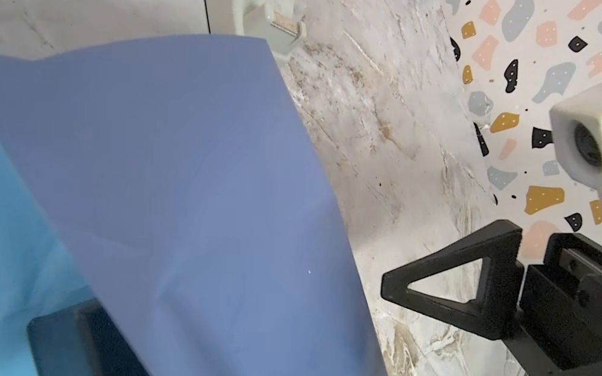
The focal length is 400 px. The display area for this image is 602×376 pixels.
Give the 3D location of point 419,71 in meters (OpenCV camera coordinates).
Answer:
(0.140, -0.129, 0.527)

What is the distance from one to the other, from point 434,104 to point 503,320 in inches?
13.30

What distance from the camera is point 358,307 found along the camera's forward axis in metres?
0.17

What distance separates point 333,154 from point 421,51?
0.27 meters

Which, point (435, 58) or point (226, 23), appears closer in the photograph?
point (226, 23)

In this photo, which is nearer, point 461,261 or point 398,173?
point 461,261

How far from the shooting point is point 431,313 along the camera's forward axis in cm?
24.2

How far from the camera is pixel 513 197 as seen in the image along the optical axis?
0.69m

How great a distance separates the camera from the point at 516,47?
661mm

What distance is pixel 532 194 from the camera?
67.6cm

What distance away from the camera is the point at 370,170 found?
0.38m

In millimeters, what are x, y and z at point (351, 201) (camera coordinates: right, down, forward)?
(40, 13, 349)

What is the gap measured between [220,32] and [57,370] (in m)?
0.20

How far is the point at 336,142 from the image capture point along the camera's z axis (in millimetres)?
353

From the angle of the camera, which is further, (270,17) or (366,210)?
(366,210)

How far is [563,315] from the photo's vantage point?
210 millimetres

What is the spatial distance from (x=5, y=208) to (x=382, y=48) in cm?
39.6

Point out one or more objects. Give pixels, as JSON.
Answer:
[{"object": "paper", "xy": [188, 226]}]
